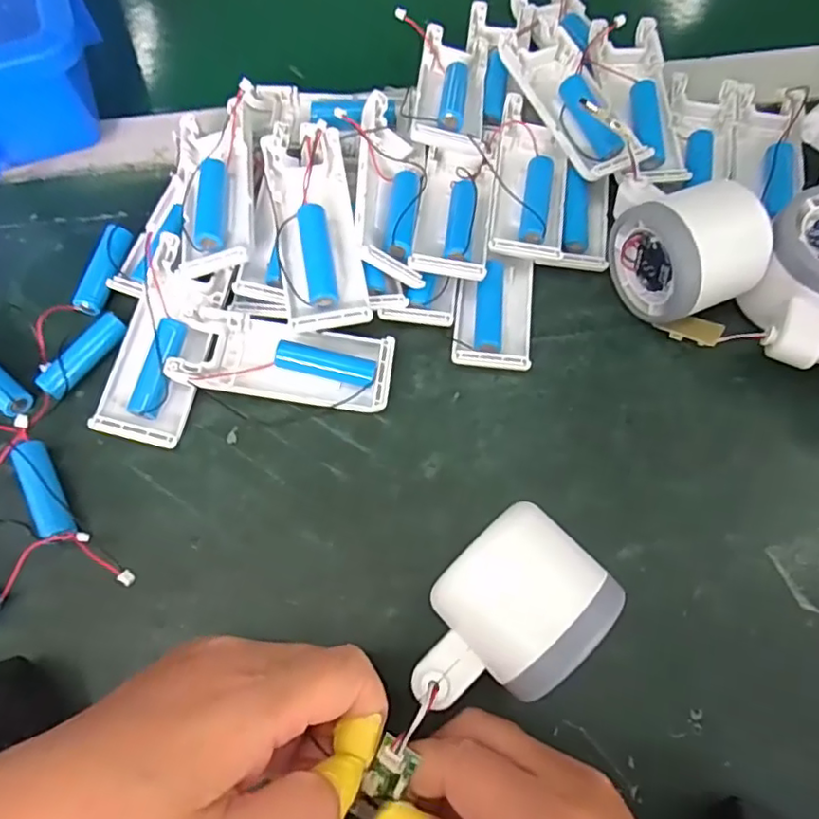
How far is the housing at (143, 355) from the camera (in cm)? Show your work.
Endpoints: (178, 236), (102, 434)
True size ≈ 10.5 cm
Size in pixels = √((178 - 102)² + (434 - 236)²) = 212 px
Focal length ≈ 590 px
Distance = focal length · true size / size in pixels = 590 · 10.5 / 212 = 29.2 cm
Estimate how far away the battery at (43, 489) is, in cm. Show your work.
Endpoints: (24, 440), (58, 535)
True size ≈ 4.6 cm
Size in pixels = √((58 - 24)² + (535 - 440)²) = 101 px
Distance = focal length · true size / size in pixels = 590 · 4.6 / 101 = 26.9 cm
